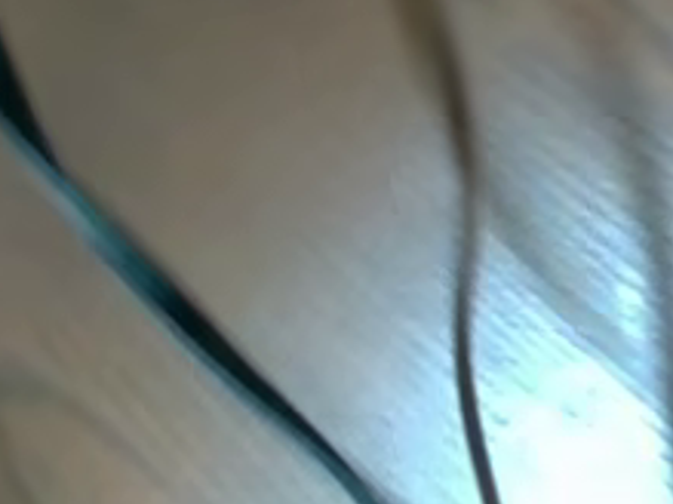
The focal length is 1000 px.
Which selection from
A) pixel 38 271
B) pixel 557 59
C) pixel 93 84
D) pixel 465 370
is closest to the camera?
pixel 557 59

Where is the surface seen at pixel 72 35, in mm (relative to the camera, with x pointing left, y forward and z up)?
(77, 312, 64)

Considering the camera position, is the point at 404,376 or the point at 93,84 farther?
the point at 93,84

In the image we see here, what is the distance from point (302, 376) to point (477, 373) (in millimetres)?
57

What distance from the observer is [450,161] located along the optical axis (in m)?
0.239

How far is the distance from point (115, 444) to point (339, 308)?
0.360 ft

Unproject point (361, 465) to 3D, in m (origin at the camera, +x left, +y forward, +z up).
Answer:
(-0.007, 0.273, -0.058)

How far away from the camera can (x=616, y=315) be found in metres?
0.219

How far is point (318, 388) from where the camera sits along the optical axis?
27.7 centimetres

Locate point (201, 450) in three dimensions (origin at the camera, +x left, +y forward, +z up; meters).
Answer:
(0.040, 0.310, -0.060)

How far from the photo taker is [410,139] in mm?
245

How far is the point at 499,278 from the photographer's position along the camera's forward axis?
0.773 ft

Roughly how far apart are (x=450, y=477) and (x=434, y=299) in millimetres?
47

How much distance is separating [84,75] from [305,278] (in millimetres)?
97

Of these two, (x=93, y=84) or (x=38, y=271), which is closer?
(x=93, y=84)

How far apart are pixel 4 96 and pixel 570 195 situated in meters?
0.199

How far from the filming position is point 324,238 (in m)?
0.267

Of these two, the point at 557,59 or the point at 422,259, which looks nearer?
the point at 557,59

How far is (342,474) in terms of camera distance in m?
0.277

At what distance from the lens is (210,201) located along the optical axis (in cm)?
29.0

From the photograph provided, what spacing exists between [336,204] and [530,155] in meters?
0.058

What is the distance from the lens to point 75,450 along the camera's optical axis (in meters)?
0.349

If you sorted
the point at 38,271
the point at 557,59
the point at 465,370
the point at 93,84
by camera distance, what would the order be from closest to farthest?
the point at 557,59
the point at 465,370
the point at 93,84
the point at 38,271
